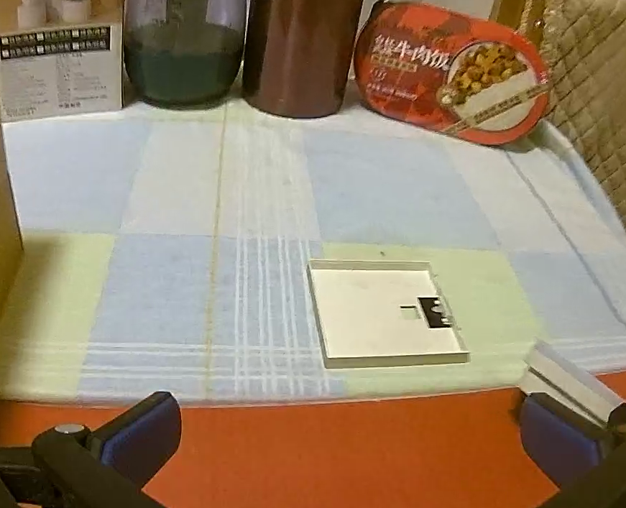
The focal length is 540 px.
If you measured from the camera, would the red mat located at (352, 458) or point (317, 88) be closer?
the red mat located at (352, 458)

How far does the flat white square plate located at (387, 314) lie from the point of view of this shot in millimeters? Roughly is fine.
334 millimeters

How far does the camera sit from the checked cloth located at (192, 213) in millimeters? Roughly is fine.
388 millimeters

What distance separates the white carton located at (57, 19) from the camera in millimeters? Roughly is fine.
413 millimeters

What's the range from the camera to point (601, 233) in millimeters? Roughly is fine.
448 millimeters

What's the distance from my viewpoint to the red food tub located at (451, 73) in millimeters? Roughly is fine.
522 millimeters

Find the distance between the brown canister located at (307, 19) and the camera. Use millimeters. Roughly is fine.
476 millimeters

Not the pixel distance, the real one: how far is the flat white square plate located at (387, 314) from the red mat located at (352, 458) in millimeters? Roughly is fine.
106 millimeters

